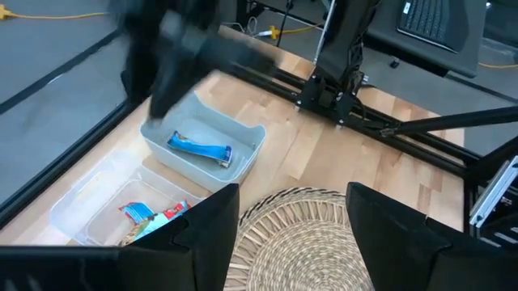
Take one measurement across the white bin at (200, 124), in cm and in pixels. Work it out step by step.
True size ≈ 14.4 cm
Opposite edges: (182, 174), (214, 110)
Size in pixels = √((214 − 182)² + (174 − 110)²) = 72 px
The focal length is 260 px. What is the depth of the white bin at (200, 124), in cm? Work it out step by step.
Distance from the camera = focal length × true size / size in pixels = 260 × 14.4 / 72 = 52.0 cm
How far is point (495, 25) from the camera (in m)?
2.580
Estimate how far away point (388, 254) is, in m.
0.073
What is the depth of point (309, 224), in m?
0.472
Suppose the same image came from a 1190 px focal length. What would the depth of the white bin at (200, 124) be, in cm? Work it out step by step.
Distance from the camera = focal length × true size / size in pixels = 1190 × 14.4 / 72 = 238.0 cm
